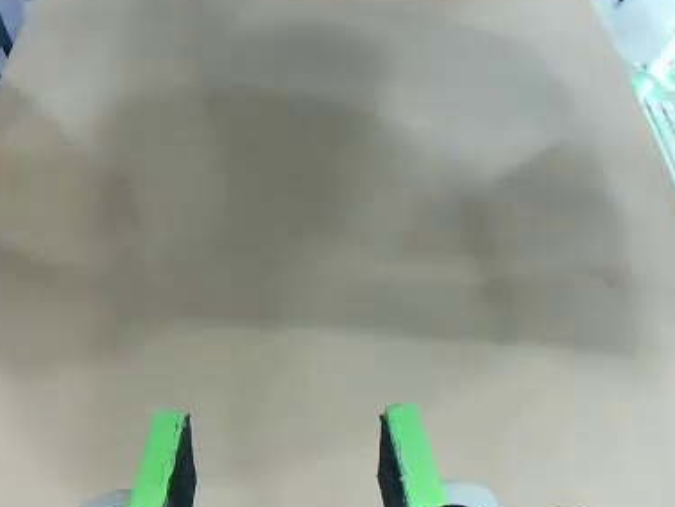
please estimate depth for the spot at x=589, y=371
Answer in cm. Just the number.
42.8
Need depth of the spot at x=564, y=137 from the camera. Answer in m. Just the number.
0.551
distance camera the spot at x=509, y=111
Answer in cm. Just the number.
55.3
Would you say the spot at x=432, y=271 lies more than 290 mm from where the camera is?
Yes.
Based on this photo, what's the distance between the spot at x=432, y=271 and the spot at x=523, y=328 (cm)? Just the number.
7.5
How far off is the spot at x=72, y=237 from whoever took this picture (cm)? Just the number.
41.1
